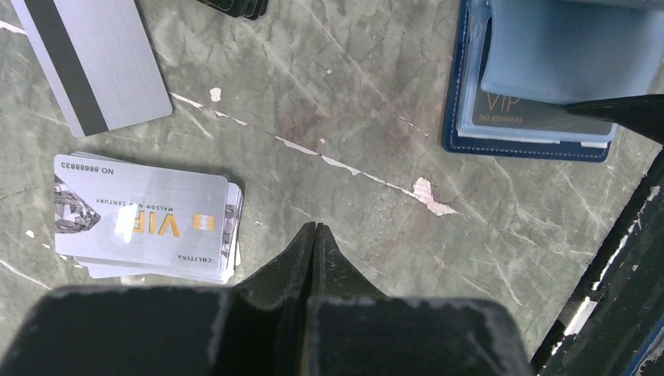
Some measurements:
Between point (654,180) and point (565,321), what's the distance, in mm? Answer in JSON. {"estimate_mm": 107}
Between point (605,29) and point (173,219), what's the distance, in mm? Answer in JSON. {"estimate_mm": 231}
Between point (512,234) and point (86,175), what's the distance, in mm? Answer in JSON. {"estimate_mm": 244}
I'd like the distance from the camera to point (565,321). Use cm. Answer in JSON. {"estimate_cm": 22.9}
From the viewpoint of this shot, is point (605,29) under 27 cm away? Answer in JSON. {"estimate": true}
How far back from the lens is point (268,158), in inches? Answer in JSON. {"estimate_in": 7.3}
